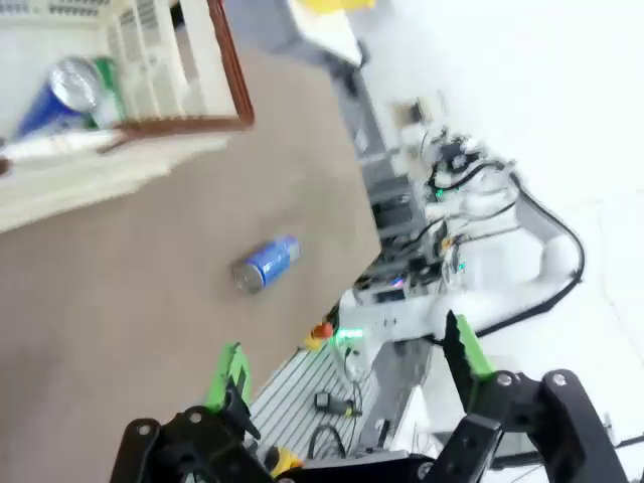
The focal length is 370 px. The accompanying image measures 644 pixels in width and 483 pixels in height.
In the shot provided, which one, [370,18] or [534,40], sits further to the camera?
[370,18]

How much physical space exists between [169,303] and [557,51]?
14.211 feet

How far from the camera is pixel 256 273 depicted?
53.5cm

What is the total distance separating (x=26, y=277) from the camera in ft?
0.89

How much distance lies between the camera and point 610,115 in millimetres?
2939

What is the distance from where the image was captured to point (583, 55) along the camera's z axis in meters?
2.84

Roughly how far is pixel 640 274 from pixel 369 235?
4.37m

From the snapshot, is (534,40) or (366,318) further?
(534,40)

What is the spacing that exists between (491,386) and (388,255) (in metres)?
3.00

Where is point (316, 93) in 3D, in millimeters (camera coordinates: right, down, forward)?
(-21, -426, 945)

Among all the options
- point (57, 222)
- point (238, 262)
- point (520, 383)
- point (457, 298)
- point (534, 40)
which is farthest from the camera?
point (534, 40)

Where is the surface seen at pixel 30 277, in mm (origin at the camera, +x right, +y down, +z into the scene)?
(-288, 29, 276)

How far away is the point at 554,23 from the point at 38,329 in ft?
14.94

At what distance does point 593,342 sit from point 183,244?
13.424 ft

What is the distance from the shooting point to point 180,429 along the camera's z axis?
0.304 feet

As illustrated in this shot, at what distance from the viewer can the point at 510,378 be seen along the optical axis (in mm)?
96

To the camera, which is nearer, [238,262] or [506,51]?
[238,262]

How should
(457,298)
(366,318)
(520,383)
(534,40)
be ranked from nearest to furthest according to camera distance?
(520,383), (457,298), (366,318), (534,40)

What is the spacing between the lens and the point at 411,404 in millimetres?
1238

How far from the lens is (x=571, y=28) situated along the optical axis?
9.118ft

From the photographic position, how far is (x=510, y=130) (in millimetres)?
3595

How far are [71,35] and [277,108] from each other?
18.96 inches

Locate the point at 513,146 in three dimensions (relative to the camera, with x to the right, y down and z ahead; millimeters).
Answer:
(2144, -1148, 3646)
